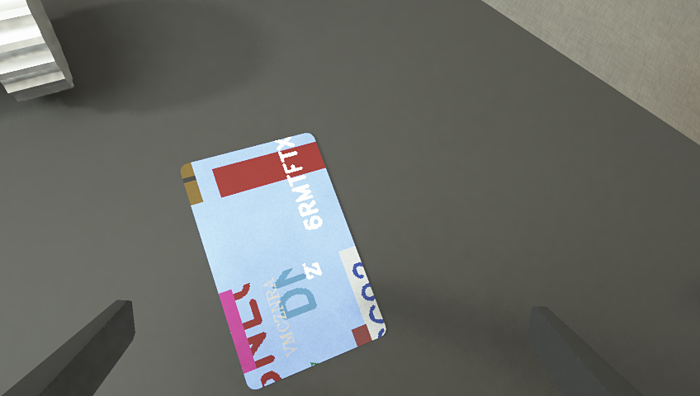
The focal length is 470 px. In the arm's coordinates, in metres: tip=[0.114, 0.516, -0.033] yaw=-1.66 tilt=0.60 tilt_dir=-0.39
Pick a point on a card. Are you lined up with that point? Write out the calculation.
Card: at (281, 257)
Spot straight below the gripper: (303, 325)
Offset right in the image: about -0.009 m
Offset up in the image: about 0.024 m
Image right, in the arm's axes = (cos(yaw), sin(yaw)) = (cos(-1.66), sin(-1.66)) = (-0.089, -0.996)
Image up, in the arm's axes = (-sin(yaw), cos(yaw)) = (0.996, -0.089)
Move = offset right * image right + offset up * image up = -0.009 * (-0.089, -0.996) + 0.024 * (0.996, -0.089) = (0.025, 0.007) m
Goal = tip + move = (0.114, 0.516) + (0.025, 0.007) = (0.139, 0.523) m
Length of the move = sqrt(0.025^2 + 0.007^2) = 0.026 m
Lined up (within 0.02 m)? 0.026 >= 0.02, so no
